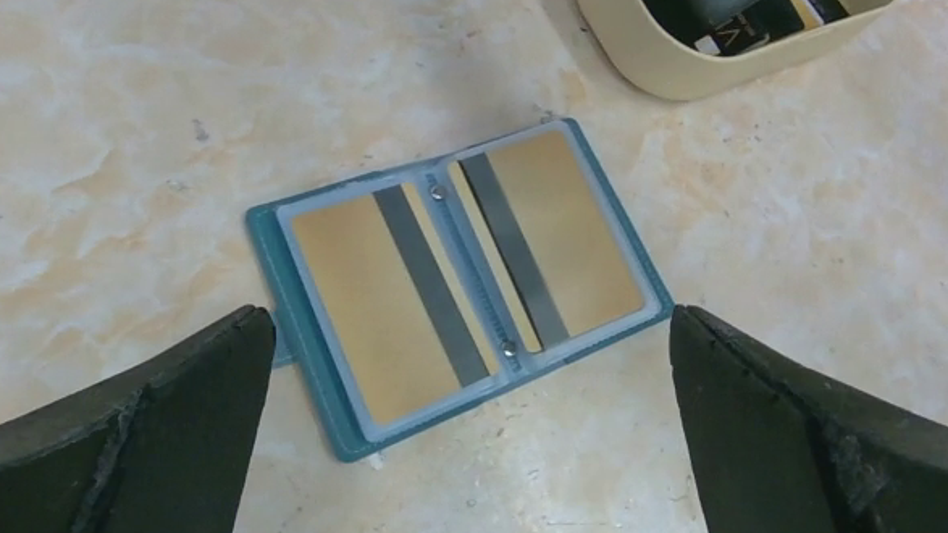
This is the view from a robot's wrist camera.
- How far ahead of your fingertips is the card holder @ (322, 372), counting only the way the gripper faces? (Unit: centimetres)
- ~4.4 cm
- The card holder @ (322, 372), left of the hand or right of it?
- left
